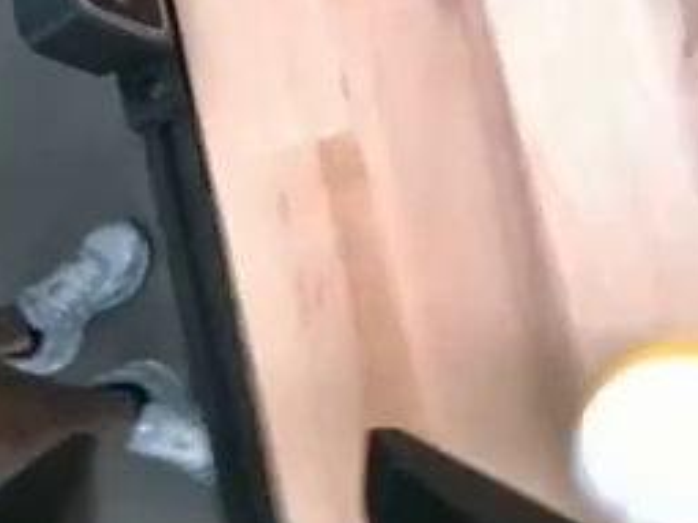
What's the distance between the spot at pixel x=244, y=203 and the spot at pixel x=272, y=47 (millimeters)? Looks like 50 mm.
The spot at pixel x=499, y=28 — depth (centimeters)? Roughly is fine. Looks like 26 cm.
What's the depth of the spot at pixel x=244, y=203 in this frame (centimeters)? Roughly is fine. Estimated at 29 cm.
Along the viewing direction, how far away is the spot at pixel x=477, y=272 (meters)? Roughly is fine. Looks like 0.26 m.
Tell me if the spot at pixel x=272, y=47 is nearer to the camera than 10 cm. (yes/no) No
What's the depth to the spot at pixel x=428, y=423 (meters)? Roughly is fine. The spot at pixel x=428, y=423 sits about 0.26 m away.
